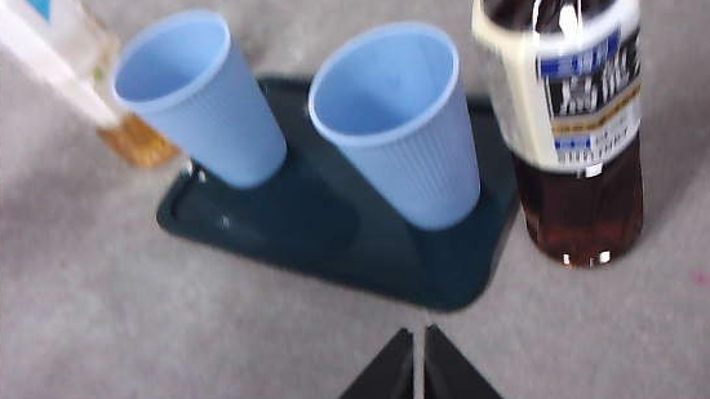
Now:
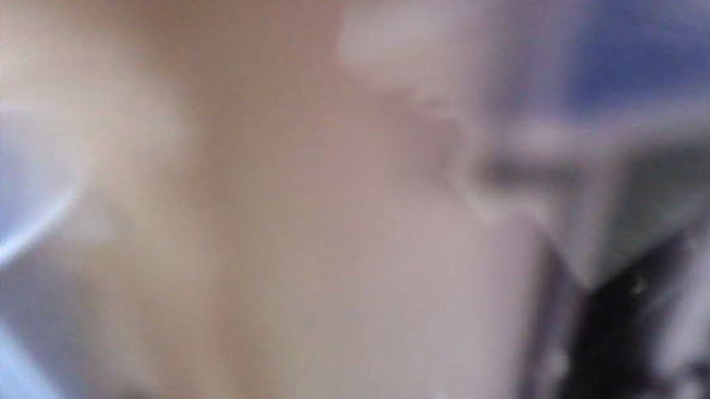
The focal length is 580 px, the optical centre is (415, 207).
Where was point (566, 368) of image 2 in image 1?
on the gripper
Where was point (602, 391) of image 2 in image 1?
on the gripper
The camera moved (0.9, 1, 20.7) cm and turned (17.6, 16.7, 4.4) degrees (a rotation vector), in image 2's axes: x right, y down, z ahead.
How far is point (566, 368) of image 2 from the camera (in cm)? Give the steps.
In image 1: it moves with the camera, so can't triangulate
Estimated depth: about 10.2 cm
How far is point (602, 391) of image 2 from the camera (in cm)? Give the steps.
In image 1: it moves with the camera, so can't triangulate
Estimated depth: about 9.2 cm
